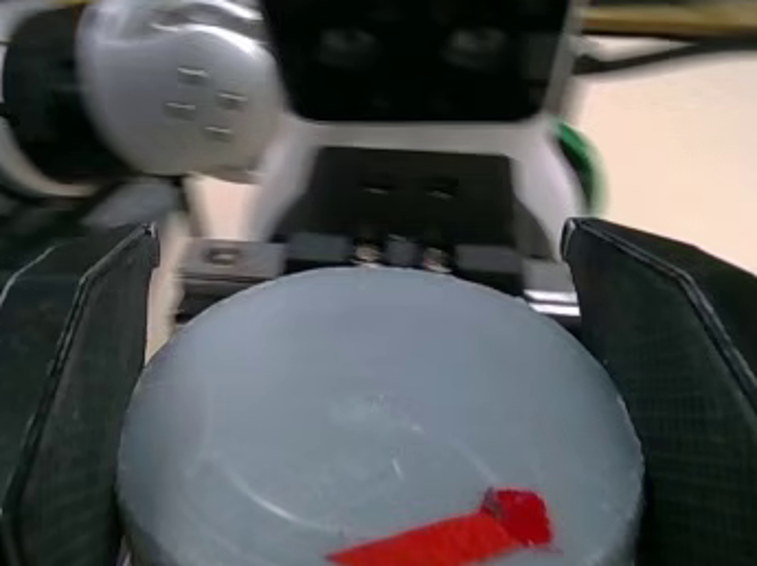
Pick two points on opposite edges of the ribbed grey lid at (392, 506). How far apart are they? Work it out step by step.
Real span ≈ 4.4 cm
Opposite edges: (119, 506), (639, 506)
Span in the image = 639 − 119 = 520 px
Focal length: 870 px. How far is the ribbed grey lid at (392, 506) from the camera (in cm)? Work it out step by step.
Depth = focal length × real span / span in the image = 870 × 4.4 / 520 = 7.4 cm
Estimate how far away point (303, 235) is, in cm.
14.5
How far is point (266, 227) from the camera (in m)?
0.16
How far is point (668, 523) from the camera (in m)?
0.07
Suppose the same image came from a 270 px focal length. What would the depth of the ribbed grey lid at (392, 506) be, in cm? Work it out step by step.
Depth = focal length × real span / span in the image = 270 × 4.4 / 520 = 2.3 cm
